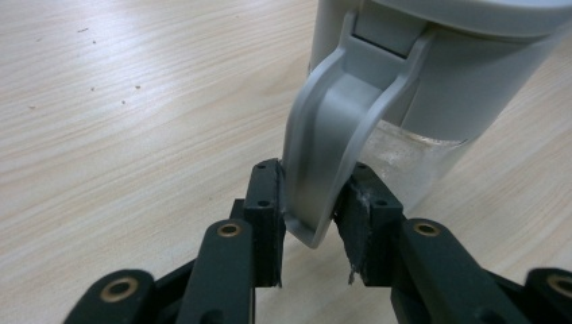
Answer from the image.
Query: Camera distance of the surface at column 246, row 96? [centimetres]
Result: approximately 21.0 centimetres
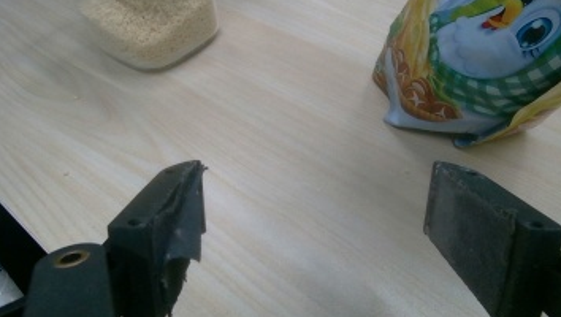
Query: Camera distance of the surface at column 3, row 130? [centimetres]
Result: approximately 19.8 centimetres
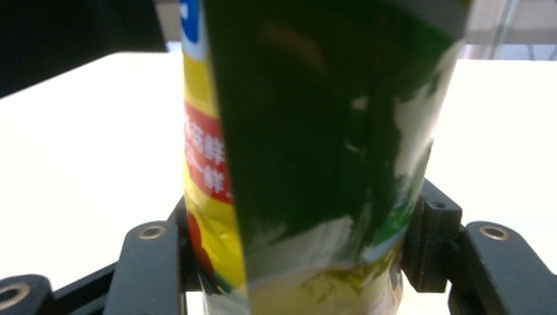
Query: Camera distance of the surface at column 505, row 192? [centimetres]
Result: approximately 20.3 centimetres
